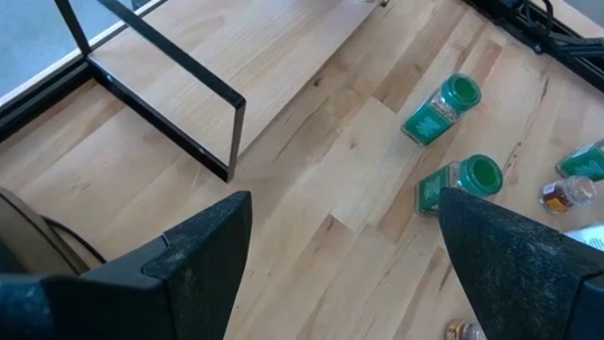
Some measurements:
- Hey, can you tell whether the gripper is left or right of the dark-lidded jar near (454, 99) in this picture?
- left
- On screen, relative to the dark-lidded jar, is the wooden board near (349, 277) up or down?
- down
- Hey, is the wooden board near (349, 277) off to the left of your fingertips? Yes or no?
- no
